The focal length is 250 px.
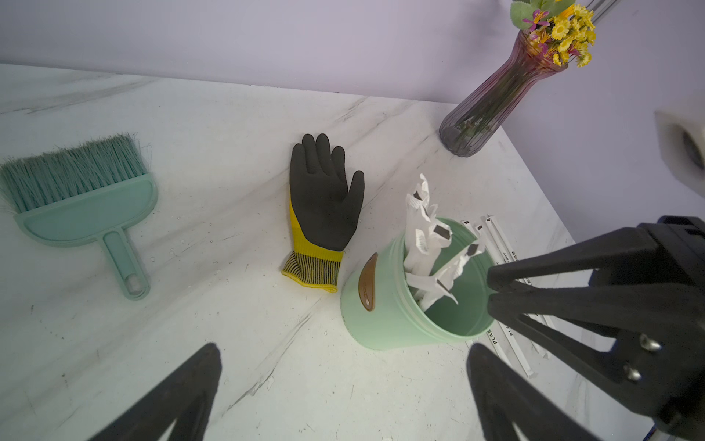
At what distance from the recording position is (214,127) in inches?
14.89

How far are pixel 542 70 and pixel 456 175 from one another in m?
0.209

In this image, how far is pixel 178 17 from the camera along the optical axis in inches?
13.87

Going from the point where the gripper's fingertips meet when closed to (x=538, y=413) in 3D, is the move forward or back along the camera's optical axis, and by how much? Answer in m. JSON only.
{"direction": "back", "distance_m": 0.031}

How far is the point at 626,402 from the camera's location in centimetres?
12.5

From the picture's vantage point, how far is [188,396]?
76 millimetres

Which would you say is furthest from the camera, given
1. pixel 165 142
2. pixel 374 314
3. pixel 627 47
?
pixel 627 47

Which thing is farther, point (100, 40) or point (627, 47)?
point (627, 47)

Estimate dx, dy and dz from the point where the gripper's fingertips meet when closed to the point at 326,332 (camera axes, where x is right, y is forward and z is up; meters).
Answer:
(-0.025, 0.213, -0.083)

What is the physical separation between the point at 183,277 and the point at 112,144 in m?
0.185

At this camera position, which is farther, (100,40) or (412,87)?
(412,87)

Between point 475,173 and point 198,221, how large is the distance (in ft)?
1.804

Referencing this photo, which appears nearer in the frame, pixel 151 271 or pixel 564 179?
pixel 151 271

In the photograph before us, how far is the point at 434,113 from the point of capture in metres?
0.610

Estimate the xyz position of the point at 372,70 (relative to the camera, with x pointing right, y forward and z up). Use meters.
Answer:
(0.055, 0.524, 0.291)

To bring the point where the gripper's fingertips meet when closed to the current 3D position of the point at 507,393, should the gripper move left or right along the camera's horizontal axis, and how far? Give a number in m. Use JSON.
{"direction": "right", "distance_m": 0.048}

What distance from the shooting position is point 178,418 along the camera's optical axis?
0.236 feet

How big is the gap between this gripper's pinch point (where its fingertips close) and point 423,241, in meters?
0.085

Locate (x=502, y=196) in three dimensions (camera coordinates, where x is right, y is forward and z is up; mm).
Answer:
(351, 558, 44)

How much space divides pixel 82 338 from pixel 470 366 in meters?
0.331

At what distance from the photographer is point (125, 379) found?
0.230 m

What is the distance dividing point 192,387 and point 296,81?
20.28 inches

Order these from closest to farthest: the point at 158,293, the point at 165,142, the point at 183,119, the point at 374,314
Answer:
1. the point at 374,314
2. the point at 158,293
3. the point at 165,142
4. the point at 183,119

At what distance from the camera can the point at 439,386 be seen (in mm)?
326

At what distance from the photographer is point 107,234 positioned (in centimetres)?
26.9

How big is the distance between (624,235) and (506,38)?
0.605 m

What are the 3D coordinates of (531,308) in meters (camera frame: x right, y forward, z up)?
(0.103, 0.137, -0.047)
